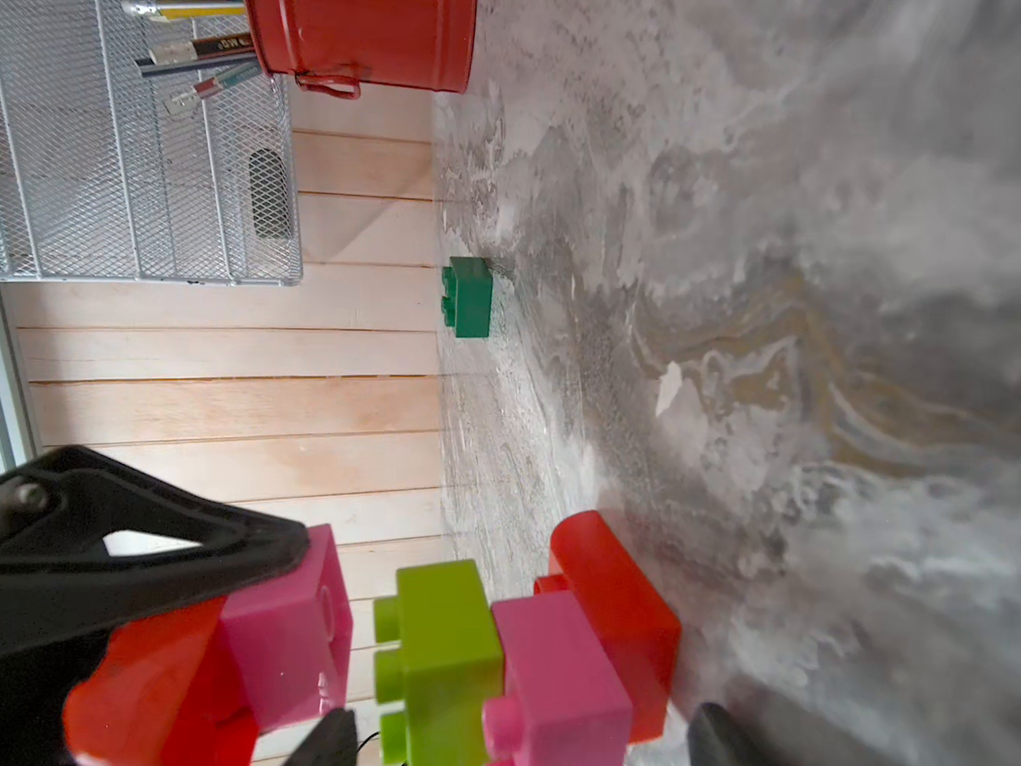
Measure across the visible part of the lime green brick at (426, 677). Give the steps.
Physical size ≈ 2.4 cm
Opposite edges: (375, 684), (502, 667)
Apparent size = √((502 − 375)² + (684 − 667)²) = 128 px
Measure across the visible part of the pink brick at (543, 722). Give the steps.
Physical size ≈ 2.6 cm
Opposite edges: (483, 720), (631, 725)
Apparent size = √((631 − 483)² + (725 − 720)²) = 148 px
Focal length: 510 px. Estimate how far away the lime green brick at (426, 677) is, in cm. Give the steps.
Depth = focal length × physical size / apparent size = 510 × 2.4 / 128 = 9.6 cm
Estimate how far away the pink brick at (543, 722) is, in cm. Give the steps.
Depth = focal length × physical size / apparent size = 510 × 2.6 / 148 = 9.0 cm
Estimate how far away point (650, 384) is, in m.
0.117
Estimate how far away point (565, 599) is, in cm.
11.3
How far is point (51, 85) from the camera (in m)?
0.386
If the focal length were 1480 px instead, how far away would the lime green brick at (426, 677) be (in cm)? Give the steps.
Depth = focal length × physical size / apparent size = 1480 × 2.4 / 128 = 27.8 cm
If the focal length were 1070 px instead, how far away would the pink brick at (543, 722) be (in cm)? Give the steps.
Depth = focal length × physical size / apparent size = 1070 × 2.6 / 148 = 18.8 cm
